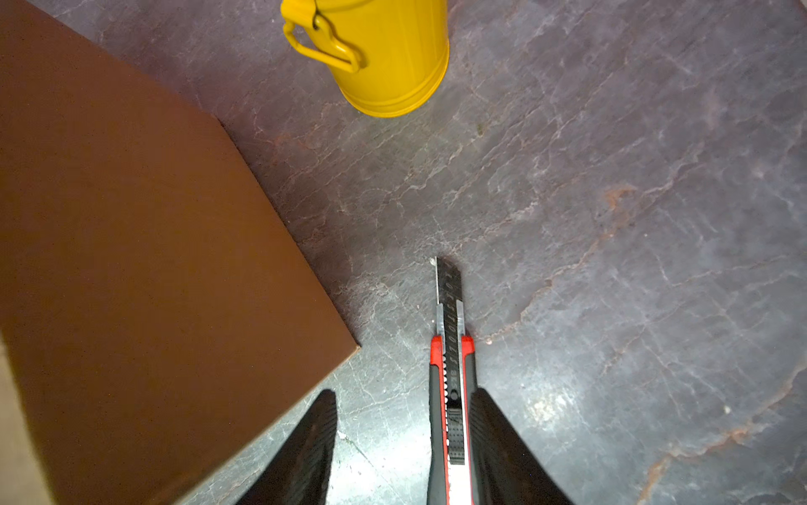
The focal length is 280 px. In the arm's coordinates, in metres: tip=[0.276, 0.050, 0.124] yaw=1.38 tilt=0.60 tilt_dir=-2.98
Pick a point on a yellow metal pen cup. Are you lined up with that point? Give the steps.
Yellow metal pen cup: pixel (393, 57)
Where the gripper would land if lowered straight down: (431, 335)
Gap right in the picture ~ -0.014 m
Gap up in the picture ~ 0.156 m
Picture right, in the arm's axes = (cos(yaw), sin(yaw)) = (cos(1.38), sin(1.38)) = (0.190, 0.982)
Picture up, in the arm's axes = (-sin(yaw), cos(yaw)) = (-0.982, 0.190)
Move = gap right * picture right + gap up * picture up = -0.014 * (0.190, 0.982) + 0.156 * (-0.982, 0.190) = (-0.156, 0.016) m
New position = tip + move = (0.276, 0.050) + (-0.156, 0.016) = (0.120, 0.066) m
Length of the move = sqrt((-0.156)**2 + 0.016**2) = 0.157 m
Lined up (within 0.02 m)? 0.157 >= 0.02, so no
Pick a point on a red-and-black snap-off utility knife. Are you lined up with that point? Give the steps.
Red-and-black snap-off utility knife: pixel (452, 394)
Where the gripper would land if lowered straight down: (431, 335)
Gap right in the picture ~ 0.015 m
Gap up in the picture ~ -0.034 m
Picture right, in the arm's axes = (cos(yaw), sin(yaw)) = (cos(1.38), sin(1.38)) = (0.190, 0.982)
Picture up, in the arm's axes = (-sin(yaw), cos(yaw)) = (-0.982, 0.190)
Move = gap right * picture right + gap up * picture up = 0.015 * (0.190, 0.982) + (-0.034) * (-0.982, 0.190) = (0.036, 0.008) m
New position = tip + move = (0.276, 0.050) + (0.036, 0.008) = (0.312, 0.058) m
Length of the move = sqrt(0.036**2 + 0.008**2) = 0.037 m
Lined up (within 0.02 m)? 0.037 >= 0.02, so no
